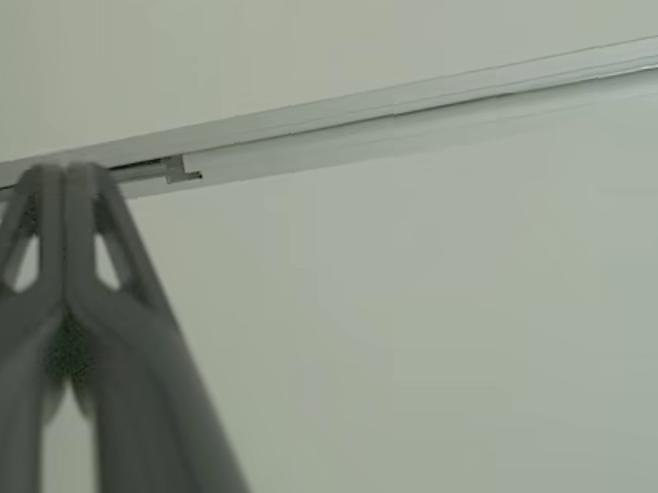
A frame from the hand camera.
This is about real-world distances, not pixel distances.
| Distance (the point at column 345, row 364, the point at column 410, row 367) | 7 cm |
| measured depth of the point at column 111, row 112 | 70 cm |
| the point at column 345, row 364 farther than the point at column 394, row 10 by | 18 cm |
